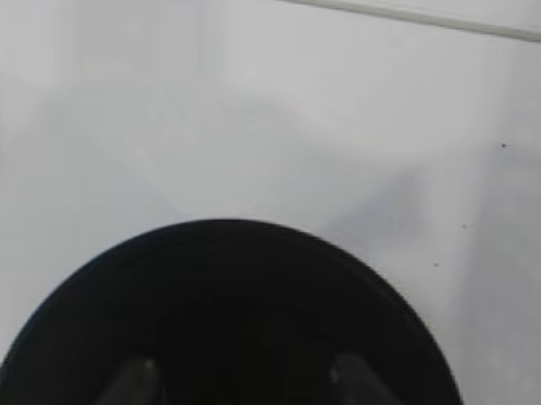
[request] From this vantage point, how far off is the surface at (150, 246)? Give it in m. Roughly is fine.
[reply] 0.14 m
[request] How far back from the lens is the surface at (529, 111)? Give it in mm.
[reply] 252 mm
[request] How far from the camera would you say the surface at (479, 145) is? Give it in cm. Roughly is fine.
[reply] 25 cm
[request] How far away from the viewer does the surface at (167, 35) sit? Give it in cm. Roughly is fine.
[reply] 26 cm
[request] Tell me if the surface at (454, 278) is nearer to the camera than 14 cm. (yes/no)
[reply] no
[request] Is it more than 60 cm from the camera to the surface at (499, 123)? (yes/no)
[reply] no
